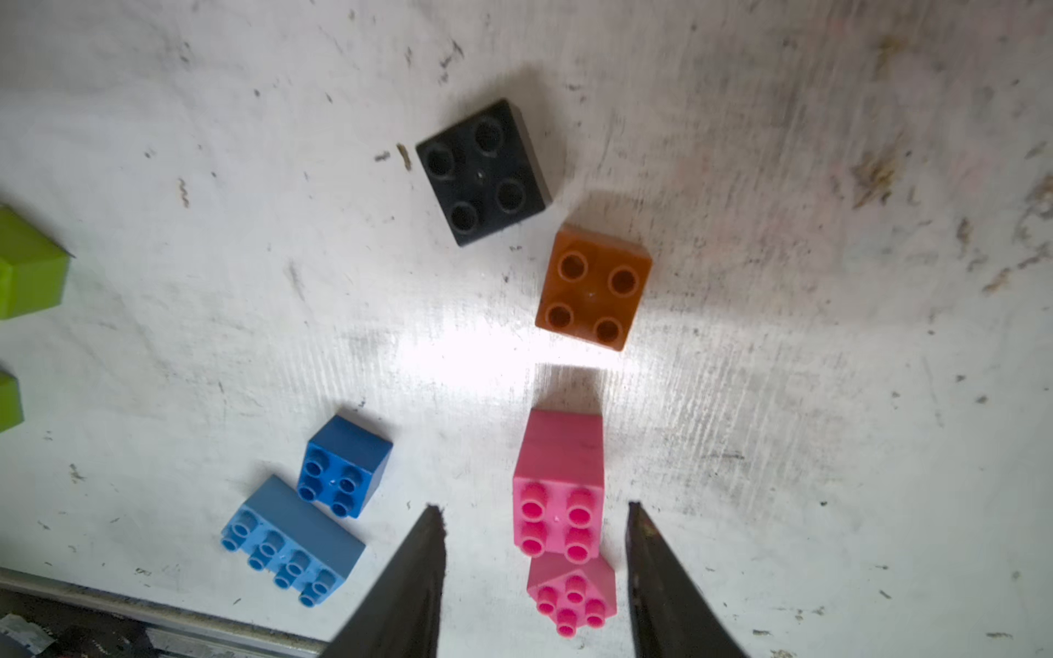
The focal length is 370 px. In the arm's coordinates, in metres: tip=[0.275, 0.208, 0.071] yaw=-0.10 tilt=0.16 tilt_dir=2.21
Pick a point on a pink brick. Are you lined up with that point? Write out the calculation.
Pink brick: at (557, 481)
Where the gripper would land: (555, 391)
Error right in the image ~ 0.003 m
Error up in the image ~ -0.011 m
Image right, in the arm's axes = (cos(yaw), sin(yaw)) = (cos(-0.10), sin(-0.10)) = (0.995, -0.100)
Image up, in the arm's axes = (-sin(yaw), cos(yaw)) = (0.100, 0.995)
Move = error right * image right + error up * image up = 0.003 * (0.995, -0.100) + (-0.011) * (0.100, 0.995) = (0.002, -0.011) m
Target = tip + move = (0.275, 0.208) + (0.002, -0.011) = (0.277, 0.197) m
Length of the move = sqrt(0.002**2 + (-0.011)**2) = 0.011 m
Lined up (within 0.02 m)? 0.011 < 0.02, so yes
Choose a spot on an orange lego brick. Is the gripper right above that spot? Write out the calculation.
Orange lego brick: at (598, 266)
Where the gripper would land: (555, 391)
Error right in the image ~ 0.014 m
Error up in the image ~ 0.055 m
Image right, in the arm's axes = (cos(yaw), sin(yaw)) = (cos(-0.10), sin(-0.10)) = (0.995, -0.100)
Image up, in the arm's axes = (-sin(yaw), cos(yaw)) = (0.100, 0.995)
Move = error right * image right + error up * image up = 0.014 * (0.995, -0.100) + 0.055 * (0.100, 0.995) = (0.019, 0.053) m
Target = tip + move = (0.275, 0.208) + (0.019, 0.053) = (0.294, 0.261) m
Length of the move = sqrt(0.019**2 + 0.053**2) = 0.056 m
Lined up (within 0.02 m)? 0.056 >= 0.02, so no
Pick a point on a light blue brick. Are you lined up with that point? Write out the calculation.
Light blue brick: at (294, 542)
Where the gripper would land: (555, 391)
Error right in the image ~ -0.131 m
Error up in the image ~ -0.085 m
Image right, in the arm's axes = (cos(yaw), sin(yaw)) = (cos(-0.10), sin(-0.10)) = (0.995, -0.100)
Image up, in the arm's axes = (-sin(yaw), cos(yaw)) = (0.100, 0.995)
Move = error right * image right + error up * image up = -0.131 * (0.995, -0.100) + (-0.085) * (0.100, 0.995) = (-0.139, -0.071) m
Target = tip + move = (0.275, 0.208) + (-0.139, -0.071) = (0.136, 0.137) m
Length of the move = sqrt((-0.139)**2 + (-0.071)**2) = 0.156 m
Lined up (within 0.02 m)? 0.156 >= 0.02, so no
